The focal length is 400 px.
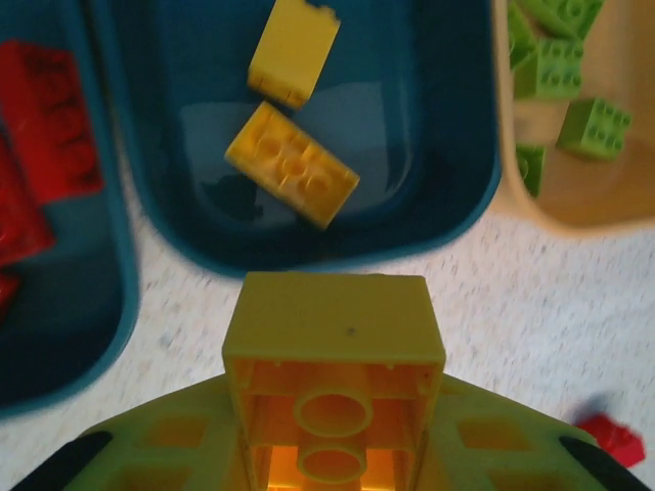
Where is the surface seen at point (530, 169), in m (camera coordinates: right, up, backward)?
(0.122, 0.045, -0.238)

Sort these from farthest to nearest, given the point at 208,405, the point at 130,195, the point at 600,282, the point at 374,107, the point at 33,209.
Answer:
1. the point at 600,282
2. the point at 374,107
3. the point at 130,195
4. the point at 33,209
5. the point at 208,405

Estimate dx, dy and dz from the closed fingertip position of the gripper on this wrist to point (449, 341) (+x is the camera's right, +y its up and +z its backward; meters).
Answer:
(0.081, -0.030, -0.174)

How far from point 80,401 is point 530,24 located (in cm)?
34.8

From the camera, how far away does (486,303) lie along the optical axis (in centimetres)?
27.1

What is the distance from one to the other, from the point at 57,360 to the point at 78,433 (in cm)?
6.2

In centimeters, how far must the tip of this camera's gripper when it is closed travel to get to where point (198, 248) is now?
9.9

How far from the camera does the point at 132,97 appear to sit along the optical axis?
150mm

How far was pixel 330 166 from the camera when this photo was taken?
210 millimetres

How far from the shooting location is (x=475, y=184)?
0.636 ft

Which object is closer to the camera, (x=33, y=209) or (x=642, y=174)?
(x=33, y=209)

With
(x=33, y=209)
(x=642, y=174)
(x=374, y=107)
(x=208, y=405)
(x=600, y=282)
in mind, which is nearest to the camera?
(x=208, y=405)

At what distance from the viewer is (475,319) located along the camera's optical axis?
270mm

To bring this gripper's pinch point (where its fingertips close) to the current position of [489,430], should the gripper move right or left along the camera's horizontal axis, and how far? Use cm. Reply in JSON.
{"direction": "right", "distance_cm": 2.6}

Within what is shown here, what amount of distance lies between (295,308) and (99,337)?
173 mm

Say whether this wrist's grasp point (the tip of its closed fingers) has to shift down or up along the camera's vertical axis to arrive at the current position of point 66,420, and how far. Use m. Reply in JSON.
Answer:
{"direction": "down", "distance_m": 0.062}

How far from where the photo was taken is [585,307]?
29.2 cm

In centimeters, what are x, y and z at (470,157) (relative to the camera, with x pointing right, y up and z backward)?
(7.2, 4.4, -20.1)

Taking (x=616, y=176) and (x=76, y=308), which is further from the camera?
(x=616, y=176)

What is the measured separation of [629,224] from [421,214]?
0.108 meters

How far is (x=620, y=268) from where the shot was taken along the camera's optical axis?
0.970ft

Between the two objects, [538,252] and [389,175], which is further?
[538,252]

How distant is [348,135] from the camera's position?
231 mm

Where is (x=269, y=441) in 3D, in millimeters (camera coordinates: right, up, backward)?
(-11, -36, -72)

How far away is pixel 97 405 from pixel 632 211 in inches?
12.66

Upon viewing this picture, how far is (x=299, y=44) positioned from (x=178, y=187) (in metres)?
0.091

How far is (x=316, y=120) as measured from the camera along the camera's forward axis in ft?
0.742
